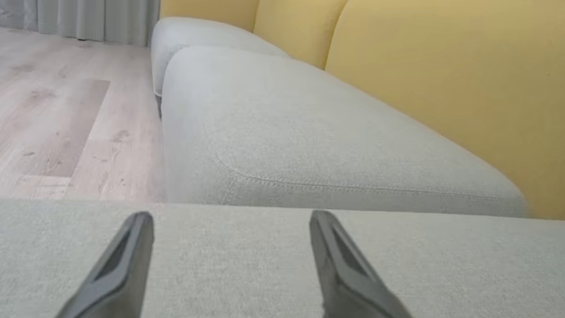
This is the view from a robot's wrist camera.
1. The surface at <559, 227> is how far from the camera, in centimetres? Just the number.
49.5
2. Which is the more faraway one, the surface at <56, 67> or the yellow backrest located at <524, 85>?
surface at <56, 67>
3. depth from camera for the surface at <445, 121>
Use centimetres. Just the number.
98.8
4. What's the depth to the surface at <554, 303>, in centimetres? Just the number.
30.4
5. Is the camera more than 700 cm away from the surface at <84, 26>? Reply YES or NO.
NO.
